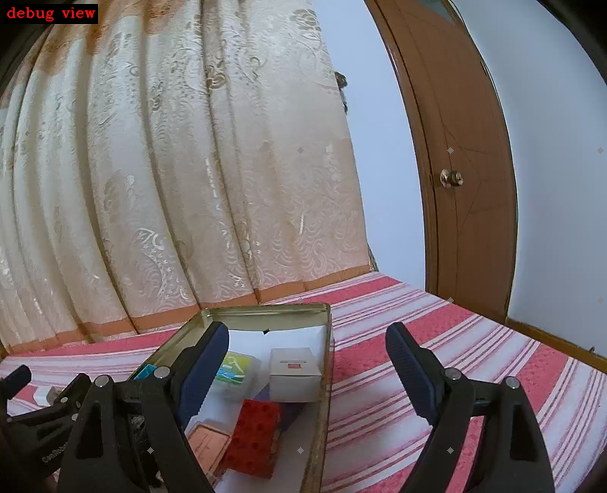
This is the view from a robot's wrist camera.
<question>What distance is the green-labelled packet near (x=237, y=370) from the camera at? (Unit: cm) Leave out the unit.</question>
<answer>21</answer>
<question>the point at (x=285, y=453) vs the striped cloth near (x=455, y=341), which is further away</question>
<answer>striped cloth near (x=455, y=341)</answer>
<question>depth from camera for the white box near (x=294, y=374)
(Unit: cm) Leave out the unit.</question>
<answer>17</answer>
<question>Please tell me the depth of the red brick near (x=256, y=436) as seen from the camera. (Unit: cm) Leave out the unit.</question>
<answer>13</answer>
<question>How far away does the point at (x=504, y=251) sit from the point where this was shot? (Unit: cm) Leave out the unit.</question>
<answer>85</answer>
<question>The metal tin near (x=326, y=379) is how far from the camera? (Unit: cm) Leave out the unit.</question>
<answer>17</answer>
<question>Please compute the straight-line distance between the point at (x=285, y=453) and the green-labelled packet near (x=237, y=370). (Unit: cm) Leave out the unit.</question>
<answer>10</answer>
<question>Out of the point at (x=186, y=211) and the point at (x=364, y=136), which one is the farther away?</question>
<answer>point at (x=364, y=136)</answer>
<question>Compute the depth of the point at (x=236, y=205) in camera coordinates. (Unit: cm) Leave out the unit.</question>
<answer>38</answer>
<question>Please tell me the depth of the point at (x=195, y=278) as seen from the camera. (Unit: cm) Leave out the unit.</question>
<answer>40</answer>
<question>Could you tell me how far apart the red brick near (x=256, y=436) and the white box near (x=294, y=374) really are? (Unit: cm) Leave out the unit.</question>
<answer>6</answer>
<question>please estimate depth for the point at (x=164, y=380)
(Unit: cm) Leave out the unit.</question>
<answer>6</answer>
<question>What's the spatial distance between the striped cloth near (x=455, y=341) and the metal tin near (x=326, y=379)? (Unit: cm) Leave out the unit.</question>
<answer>18</answer>
